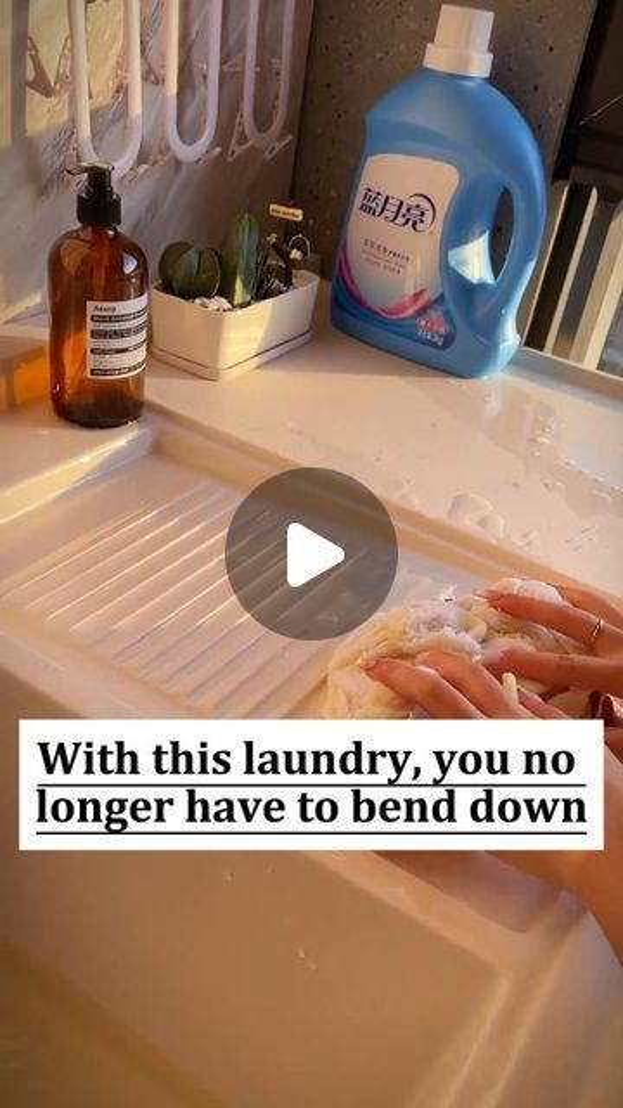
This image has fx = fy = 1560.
Q1. Please compare the detergent bottle label near (400, 246) and the amber glass soap dispenser and say which is nearer to the camera.
A1. The amber glass soap dispenser.

Q2. How far is the spot at pixel (14, 411) located from the pump dispenser nozzle near (97, 194) (millimetres)?
A2. 189 mm.

Q3. Give me the depth of the white ceramic planter. (Unit: millimetres)
A3. 1287 mm.

Q4. distance camera the pump dispenser nozzle
(Unit: millimetres)
A4. 1114 mm.

Q5. Give me the depth of the spot at pixel (14, 411). (Unit: millimetres)
A5. 1206 mm.

